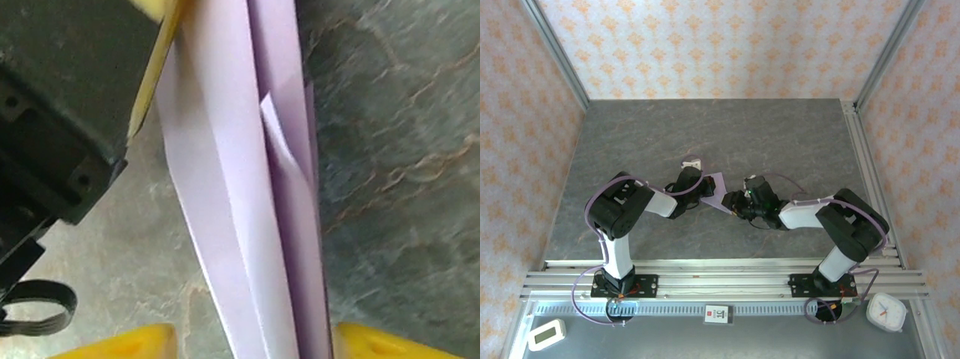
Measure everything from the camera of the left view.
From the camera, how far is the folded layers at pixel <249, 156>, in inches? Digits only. 5
